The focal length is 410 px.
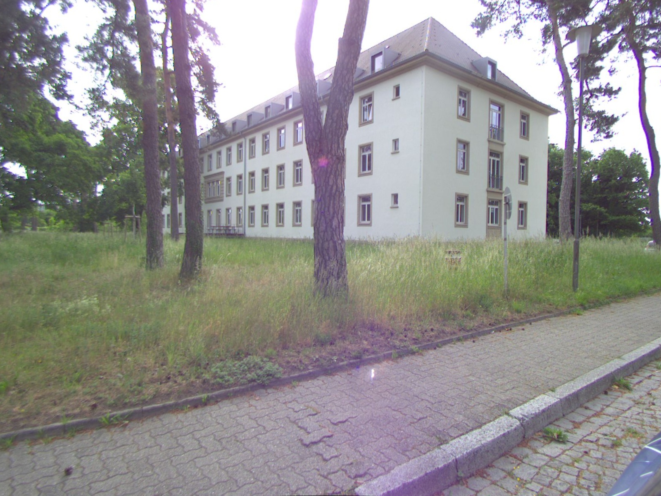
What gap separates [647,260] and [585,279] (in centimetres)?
576

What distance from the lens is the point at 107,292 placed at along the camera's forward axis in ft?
25.6

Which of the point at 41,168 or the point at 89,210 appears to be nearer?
the point at 41,168

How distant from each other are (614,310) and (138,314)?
835 centimetres

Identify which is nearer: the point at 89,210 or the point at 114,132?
the point at 114,132

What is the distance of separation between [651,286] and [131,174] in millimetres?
47894

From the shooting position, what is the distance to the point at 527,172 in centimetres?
3341

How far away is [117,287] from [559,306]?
8.20 meters

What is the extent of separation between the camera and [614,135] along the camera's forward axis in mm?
15586

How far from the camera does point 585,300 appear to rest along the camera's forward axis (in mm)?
7968

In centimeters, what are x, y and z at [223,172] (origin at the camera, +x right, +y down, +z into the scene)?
(-1282, -868, 4893)

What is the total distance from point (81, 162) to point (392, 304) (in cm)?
4232

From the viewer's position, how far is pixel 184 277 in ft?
30.2

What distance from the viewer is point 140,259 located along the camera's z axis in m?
10.4

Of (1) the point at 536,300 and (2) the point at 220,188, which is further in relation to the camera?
(2) the point at 220,188

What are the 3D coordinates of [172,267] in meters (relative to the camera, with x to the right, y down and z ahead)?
(-3.58, 0.43, 9.27)

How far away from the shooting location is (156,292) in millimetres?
7765

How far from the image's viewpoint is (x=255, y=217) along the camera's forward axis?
4265cm

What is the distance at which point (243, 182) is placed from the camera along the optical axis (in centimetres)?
4491

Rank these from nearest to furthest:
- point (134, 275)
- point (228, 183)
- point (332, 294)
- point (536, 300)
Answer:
point (332, 294), point (536, 300), point (134, 275), point (228, 183)

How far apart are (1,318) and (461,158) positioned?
2692 cm

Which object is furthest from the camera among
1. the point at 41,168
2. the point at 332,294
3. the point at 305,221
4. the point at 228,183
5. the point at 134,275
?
the point at 228,183

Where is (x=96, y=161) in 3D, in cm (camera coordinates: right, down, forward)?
(-2740, -971, 4776)
